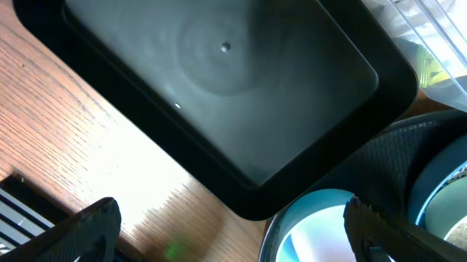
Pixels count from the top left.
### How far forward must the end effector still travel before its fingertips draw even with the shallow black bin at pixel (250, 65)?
163 mm

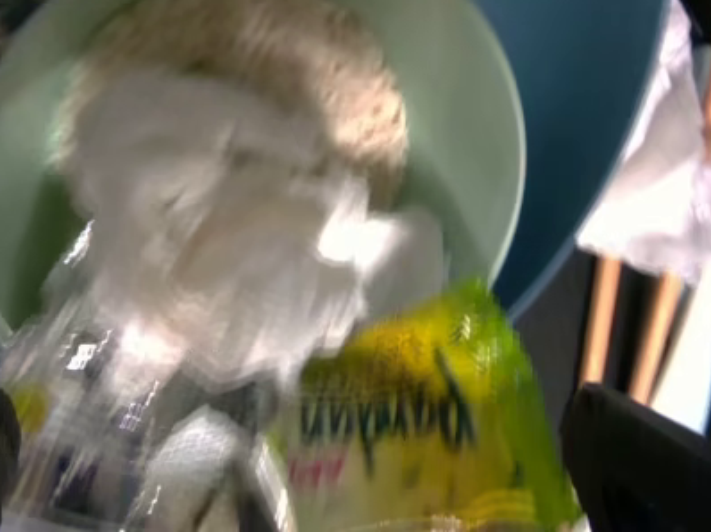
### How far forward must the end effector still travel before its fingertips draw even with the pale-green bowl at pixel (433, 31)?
59 mm

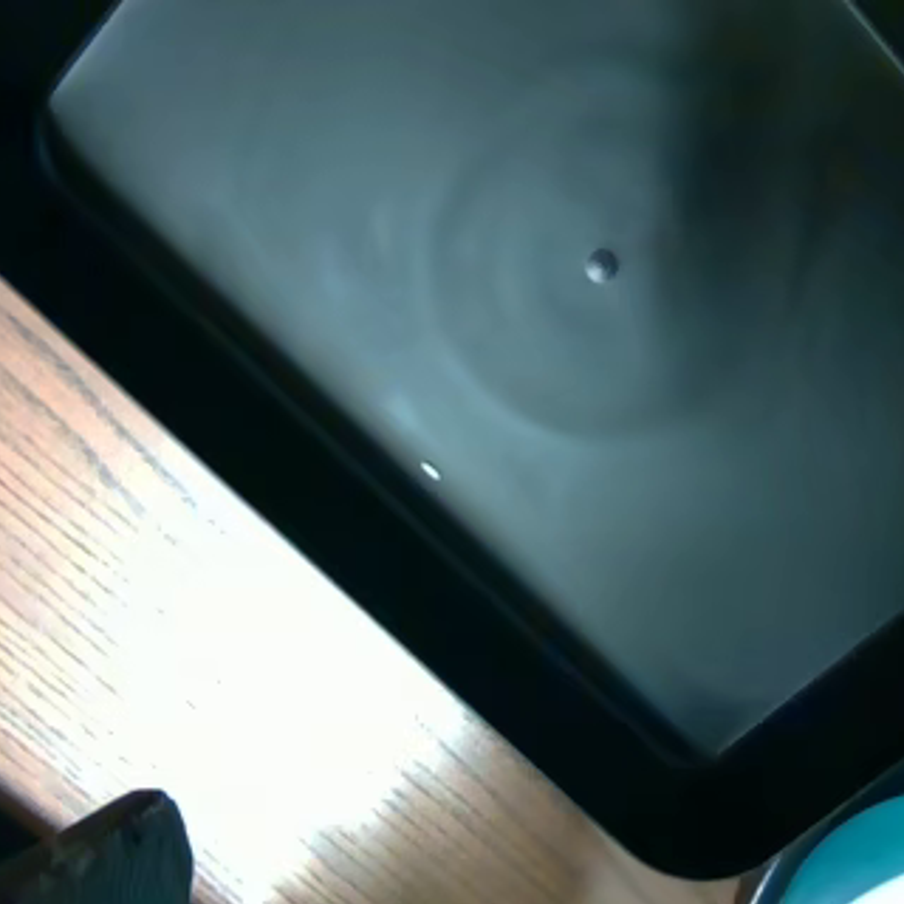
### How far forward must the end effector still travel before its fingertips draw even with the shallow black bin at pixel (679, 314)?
162 mm

